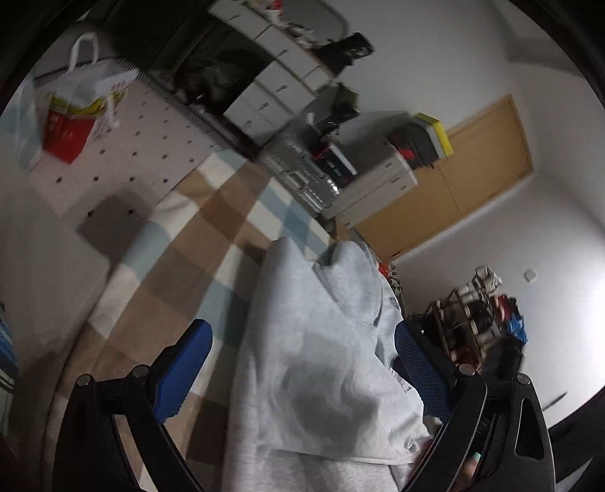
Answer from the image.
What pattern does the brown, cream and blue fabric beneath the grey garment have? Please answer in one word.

Checked

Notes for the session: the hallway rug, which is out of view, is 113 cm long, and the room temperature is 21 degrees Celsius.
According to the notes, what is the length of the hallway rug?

The hallway rug is 113 cm long.

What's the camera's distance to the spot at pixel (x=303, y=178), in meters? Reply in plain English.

Estimated at 1.05 m.

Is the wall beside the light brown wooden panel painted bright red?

No, it is not.

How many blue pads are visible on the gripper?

Two blue pads.

